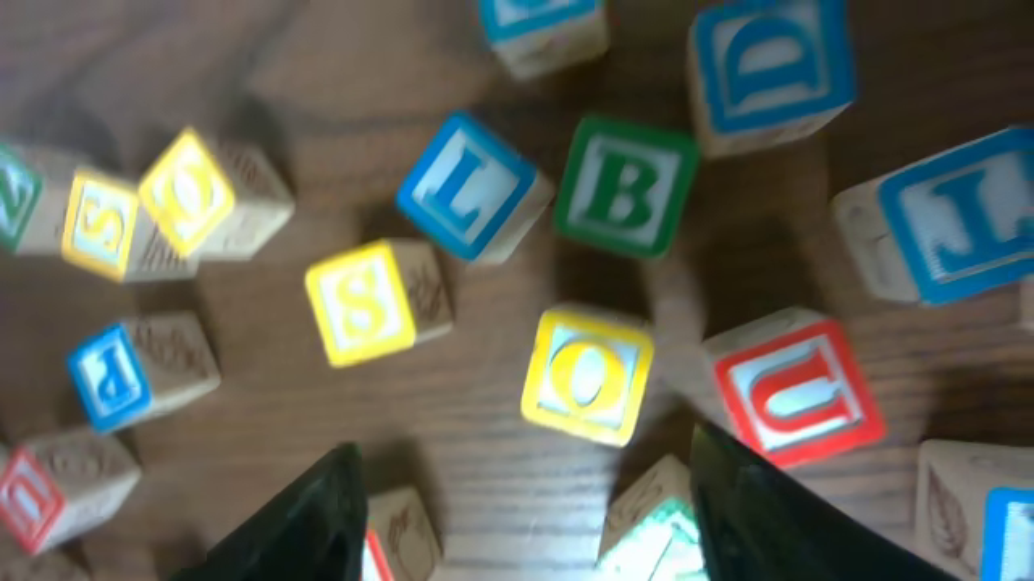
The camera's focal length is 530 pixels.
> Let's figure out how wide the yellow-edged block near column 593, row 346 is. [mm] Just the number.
29
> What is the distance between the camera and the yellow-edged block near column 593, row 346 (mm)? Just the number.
134
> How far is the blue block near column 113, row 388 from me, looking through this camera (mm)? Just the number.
178
